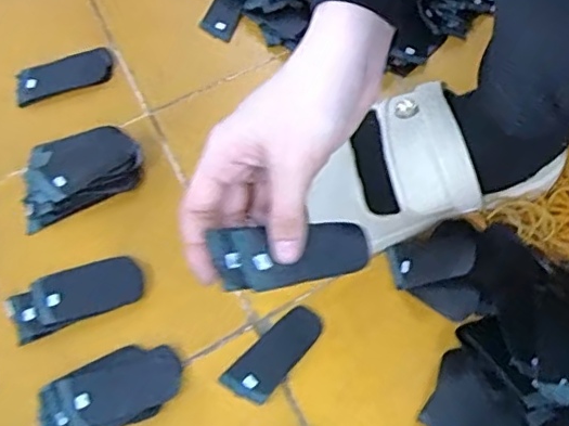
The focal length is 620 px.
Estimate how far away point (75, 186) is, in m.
0.470
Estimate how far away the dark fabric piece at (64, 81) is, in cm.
53.7
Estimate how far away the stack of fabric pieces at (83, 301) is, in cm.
43.5
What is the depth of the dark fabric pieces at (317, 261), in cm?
33.9
